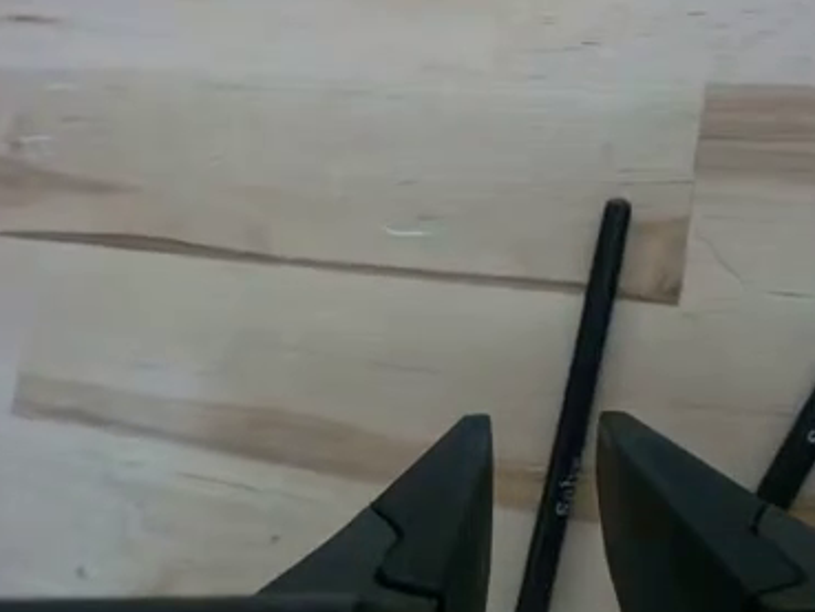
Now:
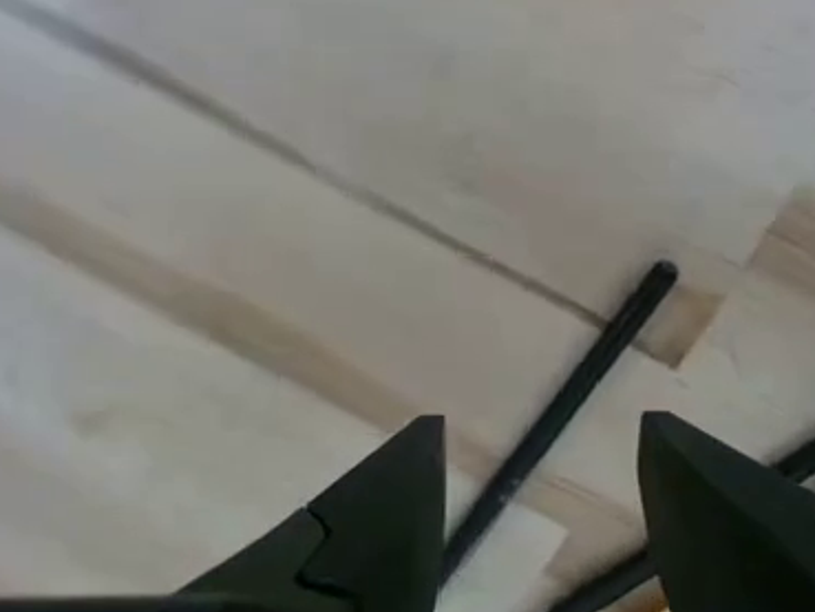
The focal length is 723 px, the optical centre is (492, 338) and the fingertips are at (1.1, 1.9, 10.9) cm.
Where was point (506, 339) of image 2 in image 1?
[503, 343]
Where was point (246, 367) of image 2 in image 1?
[282, 474]
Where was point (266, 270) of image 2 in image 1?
[276, 370]
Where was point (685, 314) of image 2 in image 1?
[661, 247]
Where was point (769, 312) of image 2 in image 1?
[741, 210]
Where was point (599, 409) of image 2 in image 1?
[621, 381]
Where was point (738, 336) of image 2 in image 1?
[723, 246]
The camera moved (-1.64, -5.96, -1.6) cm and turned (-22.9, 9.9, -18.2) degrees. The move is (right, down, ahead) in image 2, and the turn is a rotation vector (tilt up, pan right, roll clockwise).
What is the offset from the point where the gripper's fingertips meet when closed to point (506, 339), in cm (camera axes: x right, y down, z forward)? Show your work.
In image 1: (503, 343)
Lens distortion: small
With the camera's turn undone = (503, 343) rotated by (22.9, -9.9, 18.2) degrees = (420, 24)
Parallax in y = 24 - 339 = -315 px
Pixels from centre = 24 - 338 = -314 px
Depth = (focal length · move down - pixels from centre · move ahead) / parallax = (723 · (-5.96) - (-314) · (-1.6)) / (-315) = (-4309.08 - 502.4) / (-315) = -4811.48 / (-315) = 15.3 cm
Right of the camera = (x - centre x) · depth / focal length = (506 - 492) · 15.3 / 723 = 0.3 cm
Down from the camera = (y - centre y) · depth / focal length = (339 - 338) · 15.3 / 723 = 0.0 cm
From the fingertips = (right, down, depth) - fingertips = (0.3, 0.0, 15.3) - (1.1, 1.9, 10.9) = (-0.8, -1.9, 4.4) cm
Between the fingers? no
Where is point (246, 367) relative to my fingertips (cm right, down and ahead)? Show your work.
In image 1: (282, 474)
Lens distortion: small
With the camera's turn undone = (282, 474) rotated by (22.9, -9.9, 18.2) degrees = (144, 82)
Parallax in y = 82 - 367 = -285 px
Pixels from centre = 82 - 338 = -256 px
Depth = (focal length · move down - pixels from centre · move ahead) / parallax = (723 · (-5.96) - (-256) · (-1.6)) / (-285) = (-4309.08 - 409.6) / (-285) = -4718.68 / (-285) = 16.6 cm
Right of the camera = (x - centre x) · depth / focal length = (246 - 492) · 16.6 / 723 = -5.6 cm
Down from the camera = (y - centre y) · depth / focal length = (367 - 338) · 16.6 / 723 = 0.7 cm
From the fingertips = (right, down, depth) - fingertips = (-5.6, 0.7, 16.6) - (1.1, 1.9, 10.9) = (-6.7, -1.2, 5.7) cm
Between the fingers? no
